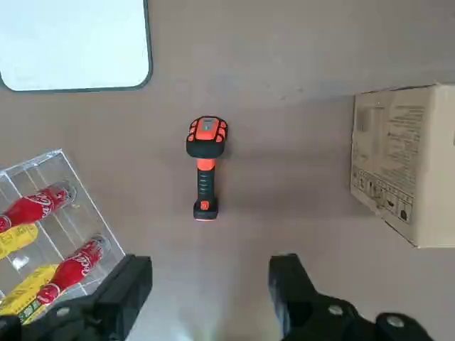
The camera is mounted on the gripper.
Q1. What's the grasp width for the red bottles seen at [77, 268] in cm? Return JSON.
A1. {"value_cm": 5.0}

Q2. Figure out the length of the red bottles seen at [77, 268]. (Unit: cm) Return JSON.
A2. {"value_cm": 17.6}

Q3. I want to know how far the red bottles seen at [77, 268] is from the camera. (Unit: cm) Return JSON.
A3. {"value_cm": 51.0}

